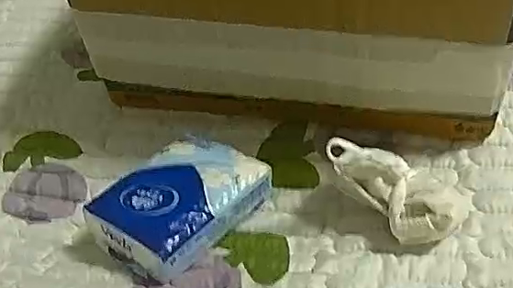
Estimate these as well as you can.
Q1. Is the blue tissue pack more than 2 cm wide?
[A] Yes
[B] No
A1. A

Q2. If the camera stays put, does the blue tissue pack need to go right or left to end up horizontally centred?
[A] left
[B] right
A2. B

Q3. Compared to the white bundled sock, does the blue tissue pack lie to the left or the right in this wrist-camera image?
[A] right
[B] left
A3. B

